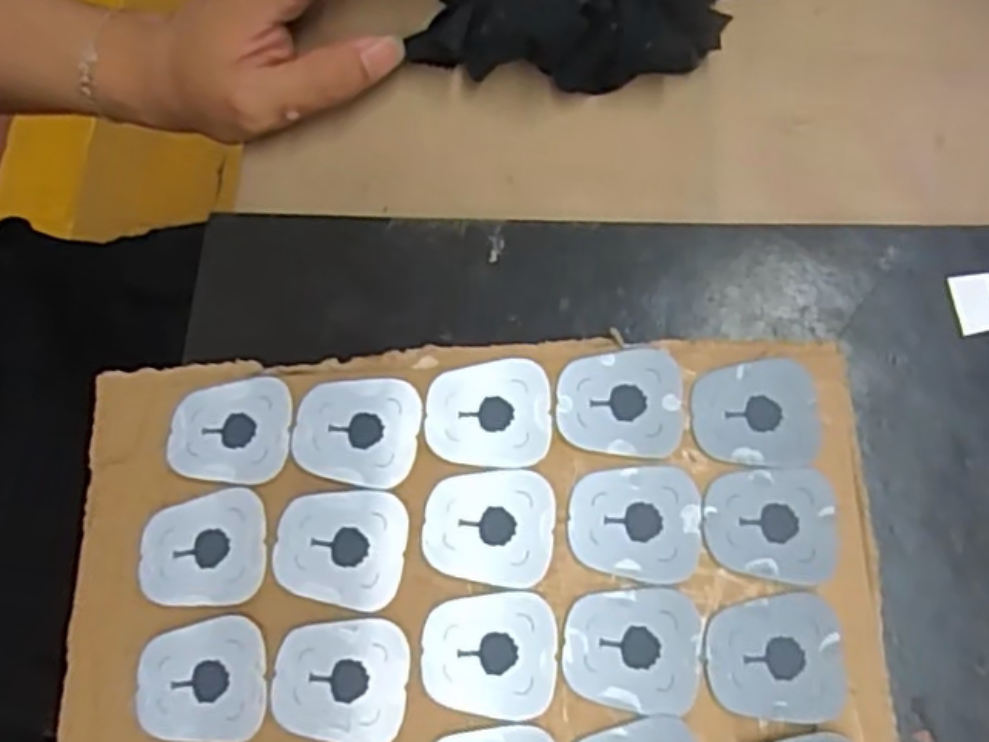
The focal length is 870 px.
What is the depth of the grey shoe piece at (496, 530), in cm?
25.9
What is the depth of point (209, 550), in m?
0.262
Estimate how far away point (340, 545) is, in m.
0.258
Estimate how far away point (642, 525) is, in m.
0.256
